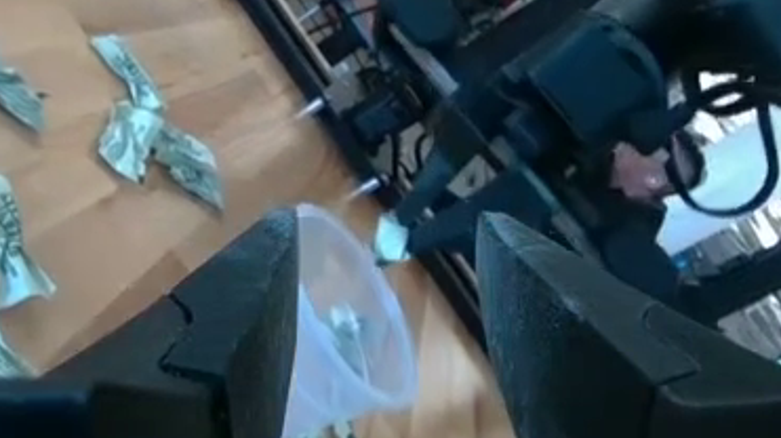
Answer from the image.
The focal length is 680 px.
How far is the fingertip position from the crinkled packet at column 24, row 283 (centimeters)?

22.1 cm, roughly.

